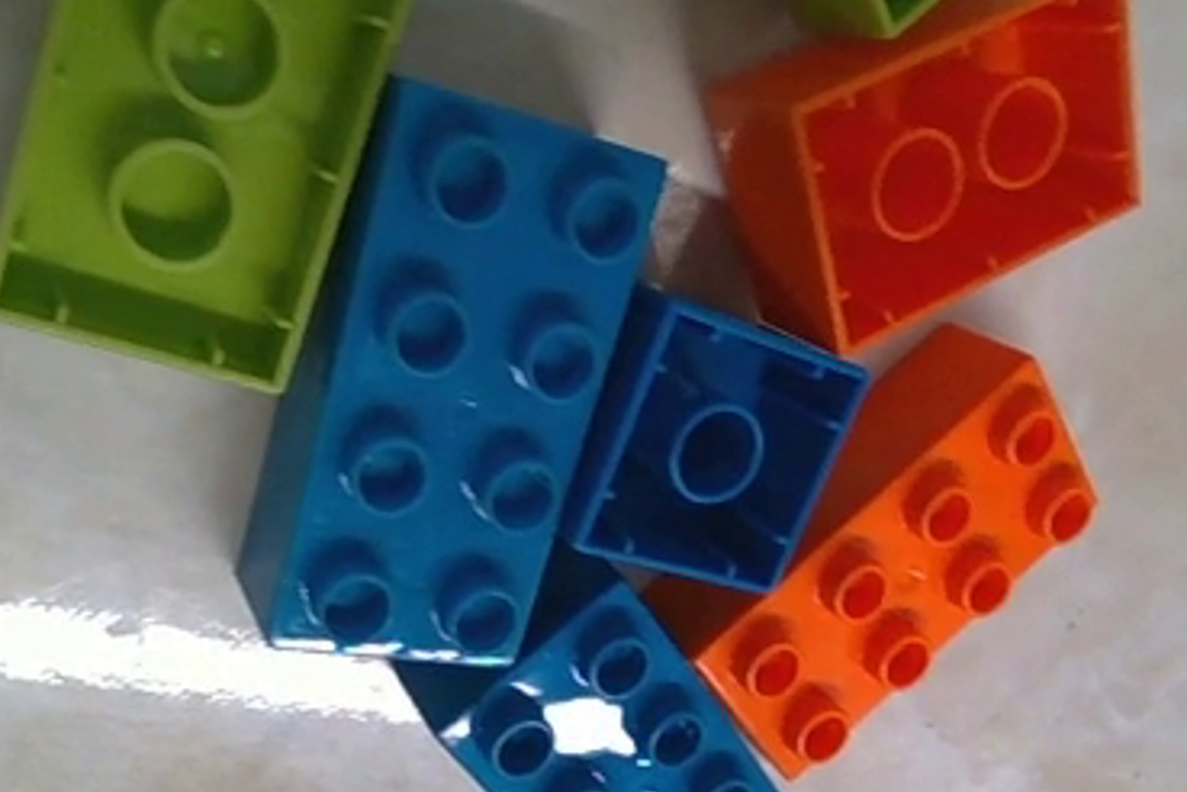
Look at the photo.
For the blue brick located at <496, 233> to have a larger x coordinate than the small orange studded plastic brick located at <960, 487>, which way must the x-axis increase across the image: left or right?
=> left
Suppose the camera faces due south. Is the small orange studded plastic brick located at <960, 487> on the east or west side of the blue brick located at <496, 233>?
=> west
Suppose the image is rotated 180 degrees. Which of the blue brick located at <496, 233> or the small orange studded plastic brick located at <960, 487> would end up nearer the top edge?
=> the small orange studded plastic brick
